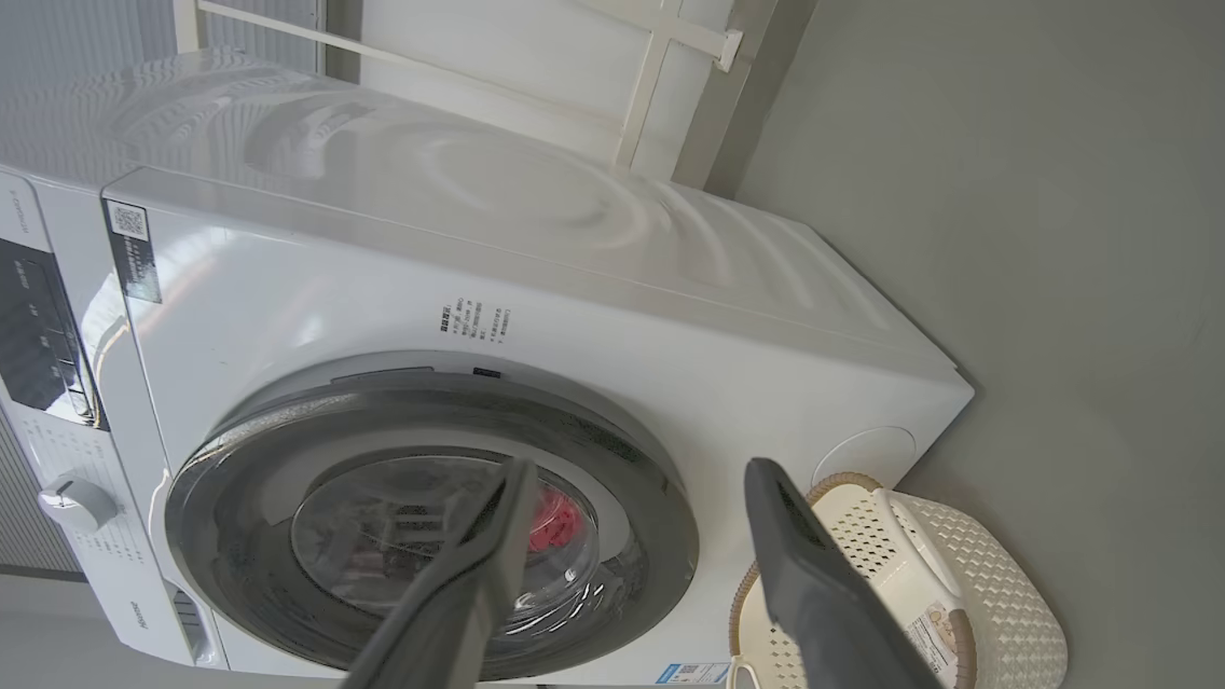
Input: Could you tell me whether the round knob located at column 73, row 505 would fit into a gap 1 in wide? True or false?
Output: False
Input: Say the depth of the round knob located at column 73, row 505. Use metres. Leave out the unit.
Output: 0.427
